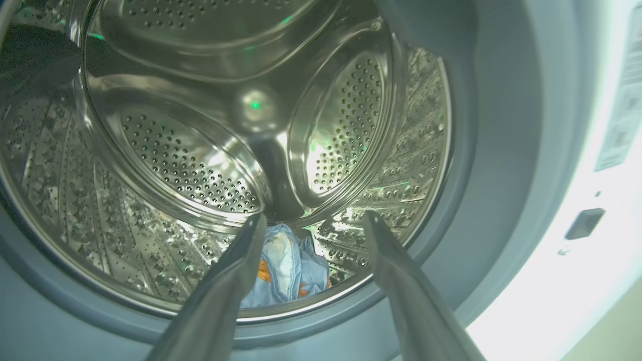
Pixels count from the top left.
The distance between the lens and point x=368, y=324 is 0.22 meters.
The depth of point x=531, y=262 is 0.13 meters.
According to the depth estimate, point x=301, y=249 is 0.34 meters from the camera.
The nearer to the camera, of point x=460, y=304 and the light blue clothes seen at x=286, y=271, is point x=460, y=304.
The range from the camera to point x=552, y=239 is 0.12 meters.
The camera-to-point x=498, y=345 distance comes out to 0.18 meters.
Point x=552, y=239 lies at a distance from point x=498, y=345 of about 0.11 meters.
